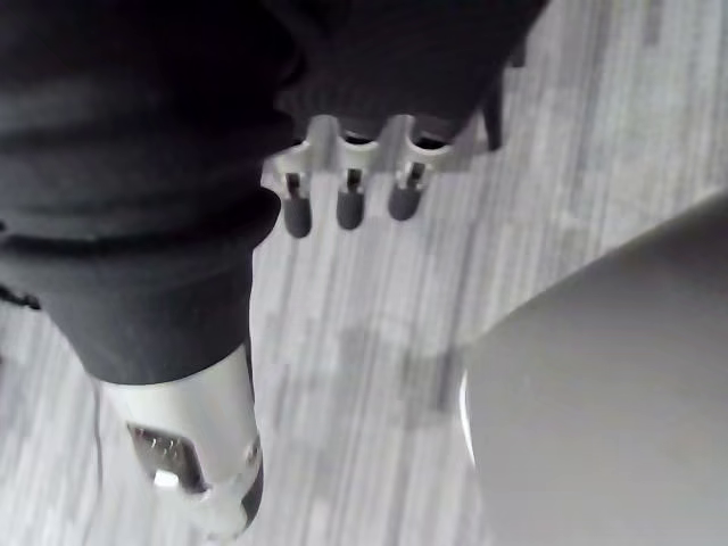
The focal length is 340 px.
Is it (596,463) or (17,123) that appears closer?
(17,123)

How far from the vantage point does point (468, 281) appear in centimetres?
61.4

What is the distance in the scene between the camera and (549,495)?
12.6 centimetres

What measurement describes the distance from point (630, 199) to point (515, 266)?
18.8 cm

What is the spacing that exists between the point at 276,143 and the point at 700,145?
2.361 ft

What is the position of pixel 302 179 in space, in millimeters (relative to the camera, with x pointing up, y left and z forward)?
(36, 18, 117)

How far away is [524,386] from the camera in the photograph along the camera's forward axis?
13.5cm

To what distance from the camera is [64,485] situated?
0.985 m

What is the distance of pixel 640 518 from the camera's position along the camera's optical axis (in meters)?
0.103

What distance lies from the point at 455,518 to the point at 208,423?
615 mm

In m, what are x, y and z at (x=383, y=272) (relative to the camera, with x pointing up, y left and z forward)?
(0.024, -0.058, 0.685)

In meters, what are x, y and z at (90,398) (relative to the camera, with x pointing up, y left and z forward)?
(-0.333, 0.768, 1.002)

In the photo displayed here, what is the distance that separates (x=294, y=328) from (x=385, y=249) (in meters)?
0.259

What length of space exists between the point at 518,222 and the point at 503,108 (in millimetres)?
225

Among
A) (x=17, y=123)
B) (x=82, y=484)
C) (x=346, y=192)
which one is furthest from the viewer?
(x=82, y=484)

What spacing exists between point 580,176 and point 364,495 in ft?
2.135

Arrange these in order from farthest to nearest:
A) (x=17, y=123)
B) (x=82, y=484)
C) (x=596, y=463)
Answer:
1. (x=82, y=484)
2. (x=596, y=463)
3. (x=17, y=123)

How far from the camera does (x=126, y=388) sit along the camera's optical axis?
0.186 feet

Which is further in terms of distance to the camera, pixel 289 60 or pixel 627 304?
pixel 627 304

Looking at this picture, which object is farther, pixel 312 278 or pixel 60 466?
pixel 60 466

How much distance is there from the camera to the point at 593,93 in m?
0.591

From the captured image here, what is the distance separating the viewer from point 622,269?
124 mm

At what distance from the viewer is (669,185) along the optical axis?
20.06 inches
